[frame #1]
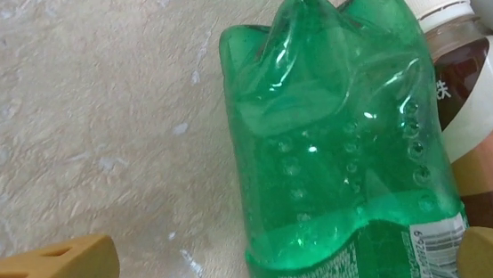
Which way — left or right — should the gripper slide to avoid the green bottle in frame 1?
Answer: left
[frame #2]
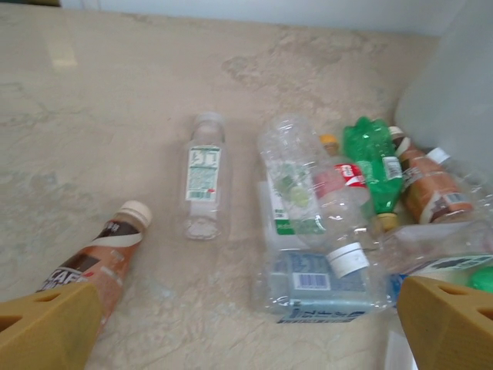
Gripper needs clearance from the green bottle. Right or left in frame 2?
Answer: left
